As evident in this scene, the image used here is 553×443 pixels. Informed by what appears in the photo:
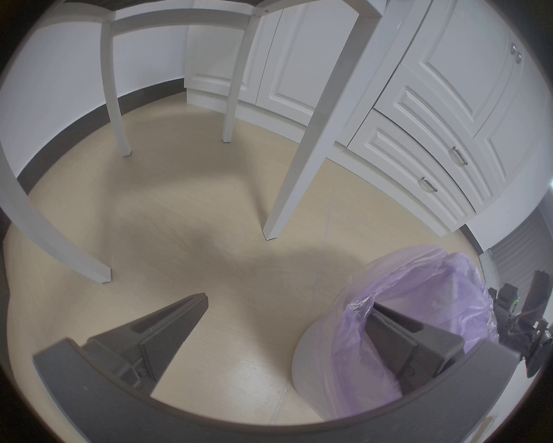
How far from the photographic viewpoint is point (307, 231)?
0.357m

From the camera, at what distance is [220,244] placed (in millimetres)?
278

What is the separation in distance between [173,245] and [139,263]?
0.240ft

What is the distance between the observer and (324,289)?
11.34 inches

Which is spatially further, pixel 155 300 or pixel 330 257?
pixel 330 257

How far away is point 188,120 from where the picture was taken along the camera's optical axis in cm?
49.7

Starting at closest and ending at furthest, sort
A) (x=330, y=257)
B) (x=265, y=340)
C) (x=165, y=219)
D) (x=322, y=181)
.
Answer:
(x=265, y=340), (x=165, y=219), (x=330, y=257), (x=322, y=181)

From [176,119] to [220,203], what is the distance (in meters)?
0.497

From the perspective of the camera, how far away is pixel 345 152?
1.828 feet

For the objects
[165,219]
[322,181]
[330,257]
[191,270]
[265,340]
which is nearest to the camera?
[265,340]

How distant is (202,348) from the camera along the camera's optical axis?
0.175 meters

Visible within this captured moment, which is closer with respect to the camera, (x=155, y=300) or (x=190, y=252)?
(x=155, y=300)

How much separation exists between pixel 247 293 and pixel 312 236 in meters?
0.195

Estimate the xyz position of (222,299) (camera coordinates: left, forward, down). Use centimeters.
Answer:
(8.9, 22.7, 12.9)

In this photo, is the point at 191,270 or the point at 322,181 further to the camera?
the point at 322,181

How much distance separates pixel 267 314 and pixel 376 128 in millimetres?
649

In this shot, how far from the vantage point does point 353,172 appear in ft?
2.007

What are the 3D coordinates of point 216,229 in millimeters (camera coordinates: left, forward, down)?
(120, 293, 15)

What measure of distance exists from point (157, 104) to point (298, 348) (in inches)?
42.95

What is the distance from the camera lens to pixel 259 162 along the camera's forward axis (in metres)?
0.455

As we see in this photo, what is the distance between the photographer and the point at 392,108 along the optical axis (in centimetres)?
35.6

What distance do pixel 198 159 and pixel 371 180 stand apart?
0.681m

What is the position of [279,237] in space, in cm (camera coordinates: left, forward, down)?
(-0.6, 32.5, 3.5)
